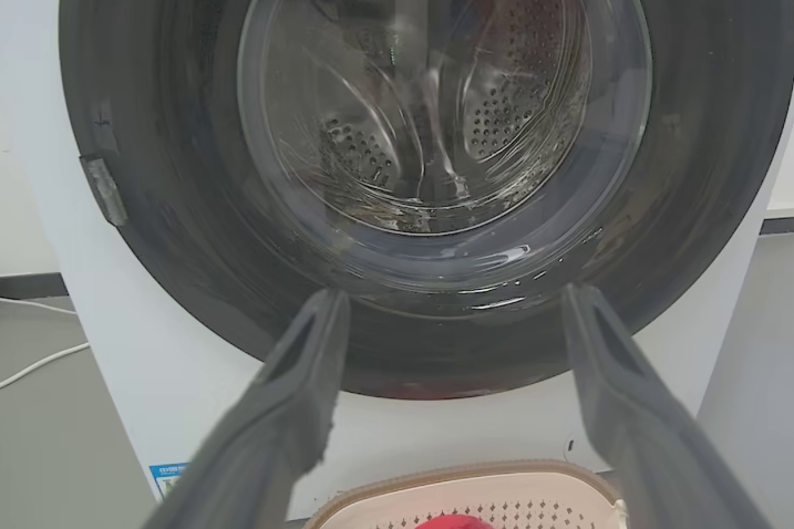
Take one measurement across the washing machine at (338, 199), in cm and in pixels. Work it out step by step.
True size ≈ 54.4 cm
Endpoints: (38, 199), (763, 199)
Size in pixels = 763 - 38 = 725 px
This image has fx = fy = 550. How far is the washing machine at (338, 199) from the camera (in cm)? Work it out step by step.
Depth = focal length × true size / size in pixels = 550 × 54.4 / 725 = 41.3 cm
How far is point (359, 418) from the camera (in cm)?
54.0
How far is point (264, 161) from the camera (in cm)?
41.8
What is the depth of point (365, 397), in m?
0.528
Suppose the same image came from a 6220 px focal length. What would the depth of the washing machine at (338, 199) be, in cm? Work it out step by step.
Depth = focal length × true size / size in pixels = 6220 × 54.4 / 725 = 466.7 cm
